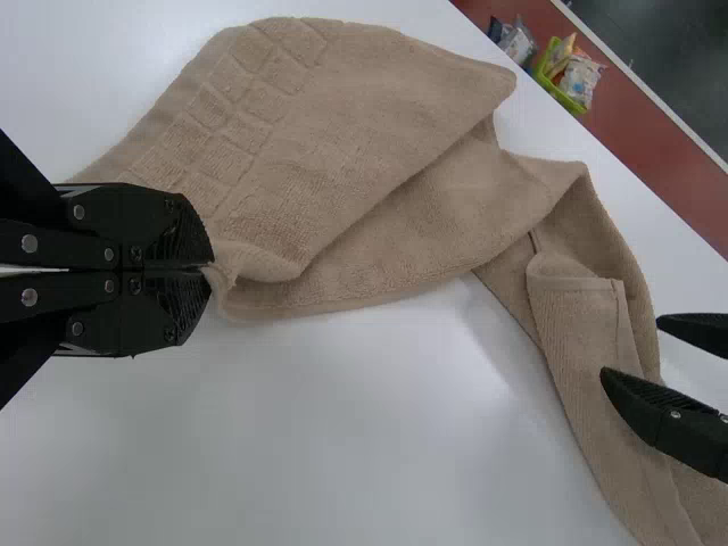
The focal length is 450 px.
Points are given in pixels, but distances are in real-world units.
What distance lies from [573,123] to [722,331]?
0.272 m

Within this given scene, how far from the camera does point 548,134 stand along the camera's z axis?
46.4cm

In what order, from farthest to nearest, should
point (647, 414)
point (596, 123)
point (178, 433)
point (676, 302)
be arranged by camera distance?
point (596, 123) > point (676, 302) > point (647, 414) > point (178, 433)

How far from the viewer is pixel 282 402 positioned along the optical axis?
25.0cm

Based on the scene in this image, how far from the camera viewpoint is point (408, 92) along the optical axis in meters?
0.350

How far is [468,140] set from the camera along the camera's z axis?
37.4 centimetres

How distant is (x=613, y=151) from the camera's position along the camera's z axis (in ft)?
7.085

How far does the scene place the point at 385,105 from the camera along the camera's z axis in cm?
33.9

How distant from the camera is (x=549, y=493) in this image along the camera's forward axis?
0.297 meters

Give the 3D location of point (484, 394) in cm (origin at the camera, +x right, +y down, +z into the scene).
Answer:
(8.3, 8.6, 30.7)

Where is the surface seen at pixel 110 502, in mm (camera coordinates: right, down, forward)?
(-115, 107, 201)

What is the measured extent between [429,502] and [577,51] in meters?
2.039

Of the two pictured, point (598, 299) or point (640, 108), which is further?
point (640, 108)

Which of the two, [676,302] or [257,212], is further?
[676,302]

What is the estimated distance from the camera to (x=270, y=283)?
26.8cm

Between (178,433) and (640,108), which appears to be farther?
(640,108)

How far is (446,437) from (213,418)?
0.470 feet

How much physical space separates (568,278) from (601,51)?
2.831 metres

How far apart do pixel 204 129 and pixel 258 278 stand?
109 millimetres

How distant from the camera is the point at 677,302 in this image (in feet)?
1.466

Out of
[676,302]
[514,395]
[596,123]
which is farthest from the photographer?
[596,123]

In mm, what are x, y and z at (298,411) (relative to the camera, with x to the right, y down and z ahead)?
(-36, 80, 251)

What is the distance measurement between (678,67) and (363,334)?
12.203 ft
